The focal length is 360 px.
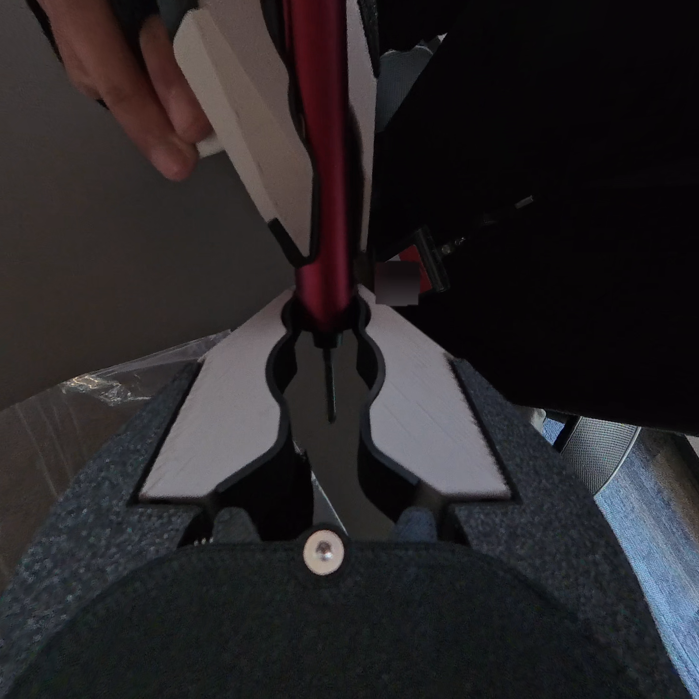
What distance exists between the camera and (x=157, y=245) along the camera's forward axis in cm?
23.1

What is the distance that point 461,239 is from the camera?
347mm

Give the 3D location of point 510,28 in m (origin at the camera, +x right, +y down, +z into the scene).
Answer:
(0.117, -0.236, 0.248)

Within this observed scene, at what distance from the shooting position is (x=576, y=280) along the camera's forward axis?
28.4cm

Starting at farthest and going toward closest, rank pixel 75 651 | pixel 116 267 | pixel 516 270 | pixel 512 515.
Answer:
pixel 516 270 > pixel 116 267 > pixel 512 515 > pixel 75 651

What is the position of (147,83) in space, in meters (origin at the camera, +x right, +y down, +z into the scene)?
(-0.068, -0.090, 0.109)

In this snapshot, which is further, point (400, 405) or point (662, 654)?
point (400, 405)

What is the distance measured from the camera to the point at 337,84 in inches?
3.78

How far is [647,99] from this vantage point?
206mm

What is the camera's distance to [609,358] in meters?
0.302

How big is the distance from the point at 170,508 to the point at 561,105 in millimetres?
312

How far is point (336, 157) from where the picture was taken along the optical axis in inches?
4.02

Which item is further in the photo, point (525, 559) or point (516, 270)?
point (516, 270)

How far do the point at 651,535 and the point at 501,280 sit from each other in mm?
1666

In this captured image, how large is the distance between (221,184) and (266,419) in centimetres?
23.6

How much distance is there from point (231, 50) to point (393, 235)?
366mm

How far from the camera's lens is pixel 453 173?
323 mm

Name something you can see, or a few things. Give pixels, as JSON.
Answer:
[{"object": "clear plastic bag", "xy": [43, 448]}]
